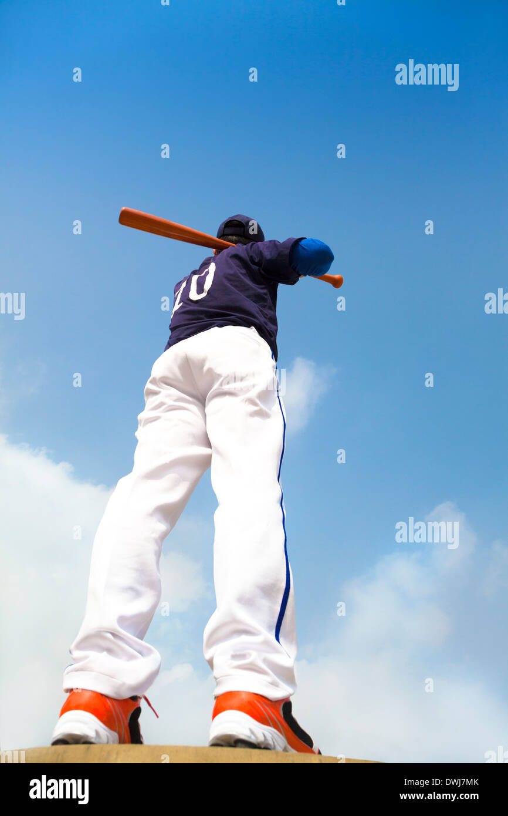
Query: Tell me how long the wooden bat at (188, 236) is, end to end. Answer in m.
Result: 0.79 m
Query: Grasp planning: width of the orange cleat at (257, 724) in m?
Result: 0.12 m
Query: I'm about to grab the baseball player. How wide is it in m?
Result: 0.47 m
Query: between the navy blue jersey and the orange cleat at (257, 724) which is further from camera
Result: the navy blue jersey
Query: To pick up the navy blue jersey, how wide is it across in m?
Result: 0.50 m
